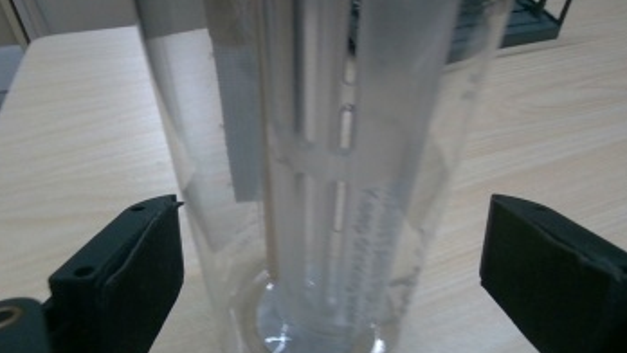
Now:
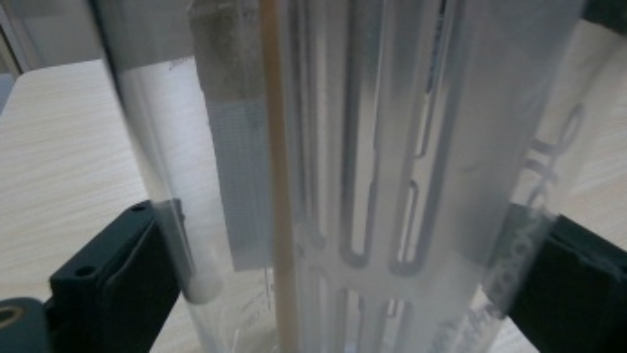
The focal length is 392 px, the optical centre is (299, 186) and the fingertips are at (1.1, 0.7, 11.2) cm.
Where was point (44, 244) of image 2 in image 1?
[56, 187]
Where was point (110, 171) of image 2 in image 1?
[118, 129]
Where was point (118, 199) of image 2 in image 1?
[125, 152]
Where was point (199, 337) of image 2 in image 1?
[200, 267]
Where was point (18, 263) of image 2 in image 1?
[33, 202]
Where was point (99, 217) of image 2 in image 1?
[109, 166]
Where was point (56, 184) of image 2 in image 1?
[67, 138]
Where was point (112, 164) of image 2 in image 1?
[120, 122]
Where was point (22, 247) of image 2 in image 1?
[37, 189]
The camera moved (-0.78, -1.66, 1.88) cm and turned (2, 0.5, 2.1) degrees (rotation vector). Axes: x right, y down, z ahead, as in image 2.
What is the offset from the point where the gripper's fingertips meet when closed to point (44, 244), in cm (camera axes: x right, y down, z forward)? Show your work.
Match in image 1: (56, 187)
Lens distortion: small
Without the rotation = (56, 187) rotated by (-2, -0.5, -2.1) degrees = (51, 210)
Shift in y = 210 - 244 = -34 px
Pixels from centre = 210 - 186 = 24 px
Depth = (focal length * move down - pixels from centre * move ahead) / shift = (392 * (-1.66) - 24 * 1.88) / (-34) = (-650.72 - 45.12) / (-34) = -695.84 / (-34) = 20.5 cm
Right of the camera ~ -13.5 cm
Down from the camera ~ 3.0 cm
From the fingertips = (right, down, depth) - fingertips = (-13.5, 3.0, 20.5) - (1.1, 0.7, 11.2) = (-14.6, 2.3, 9.3) cm
Between the fingers? no
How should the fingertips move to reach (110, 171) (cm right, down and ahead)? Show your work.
Match in image 1: (118, 129)
Lens distortion: small
Without the rotation = (118, 129) rotated by (-2, -0.5, -2.1) degrees = (113, 149)
Shift in y = 149 - 171 = -22 px
Pixels from centre = 149 - 186 = -37 px
Depth = (focal length * move down - pixels from centre * move ahead) / shift = (392 * (-1.66) - (-37) * 1.88) / (-22) = (-650.72 - (-69.56)) / (-22) = -581.16 / (-22) = 26.4 cm
Right of the camera = (x - centre x) * depth / focal length = (110 - 299) * 26.4 / 392 = -12.7 cm
Down from the camera = (y - centre y) * depth / focal length = (171 - 186) * 26.4 / 392 = -1.0 cm
From the fingertips = (right, down, depth) - fingertips = (-12.7, -1.0, 26.4) - (1.1, 0.7, 11.2) = (-13.8, -1.7, 15.2) cm
Between the fingers? no
